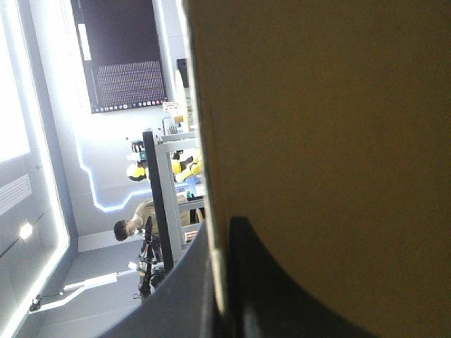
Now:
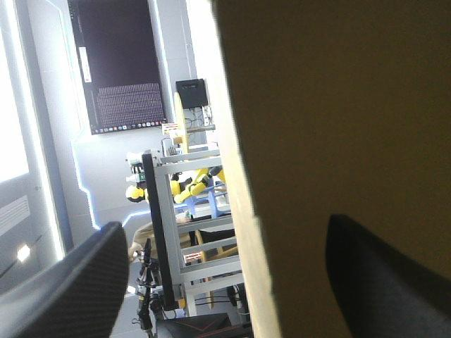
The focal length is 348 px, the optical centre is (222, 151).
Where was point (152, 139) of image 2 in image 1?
[153, 117]
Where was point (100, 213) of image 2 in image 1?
[101, 192]
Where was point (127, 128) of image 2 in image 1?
[128, 107]
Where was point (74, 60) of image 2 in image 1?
[73, 37]
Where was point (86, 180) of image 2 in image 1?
[87, 159]
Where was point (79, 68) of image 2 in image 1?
[78, 46]
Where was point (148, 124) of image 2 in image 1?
[149, 103]
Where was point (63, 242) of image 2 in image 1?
[65, 220]
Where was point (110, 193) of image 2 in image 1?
[111, 172]
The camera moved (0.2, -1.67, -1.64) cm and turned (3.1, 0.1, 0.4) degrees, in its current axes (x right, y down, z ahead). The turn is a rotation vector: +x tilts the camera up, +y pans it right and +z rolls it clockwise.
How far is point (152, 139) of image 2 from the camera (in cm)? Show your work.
In image 1: (153, 117)
Lens distortion: small
With the camera's turn undone = (153, 117) rotated by (-3.1, -0.1, -0.4) degrees = (152, 136)
Shift in y = 136 - 139 = -3 px, too small to triangulate
Depth ~ 469.9 cm
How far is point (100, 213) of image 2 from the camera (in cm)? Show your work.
In image 1: (101, 192)
Lens distortion: small
With the camera's turn undone = (101, 192) rotated by (-3.1, -0.1, -0.4) degrees = (100, 212)
Shift in y = 212 - 213 = -1 px, too small to triangulate
Depth ~ 467.3 cm
